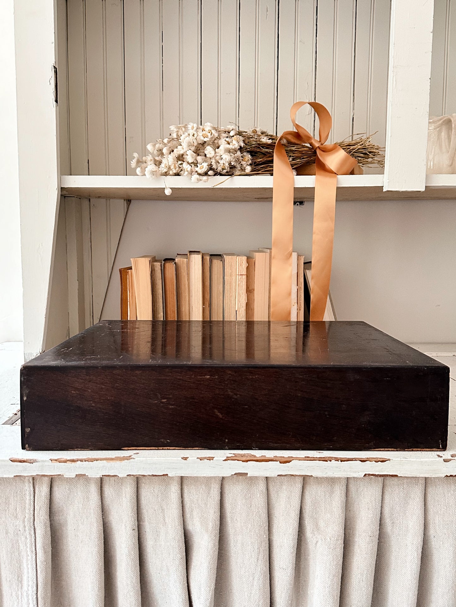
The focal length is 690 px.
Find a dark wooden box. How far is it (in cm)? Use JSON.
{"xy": [233, 387], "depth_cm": 81.7}
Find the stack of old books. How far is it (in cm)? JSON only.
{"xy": [211, 288], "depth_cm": 117.1}
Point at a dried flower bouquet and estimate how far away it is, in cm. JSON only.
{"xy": [233, 151], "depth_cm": 108.5}
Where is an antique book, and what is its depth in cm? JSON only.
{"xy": [269, 303], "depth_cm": 116.1}
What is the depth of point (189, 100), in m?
1.28
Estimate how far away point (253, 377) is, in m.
0.82
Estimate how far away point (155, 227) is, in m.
1.31
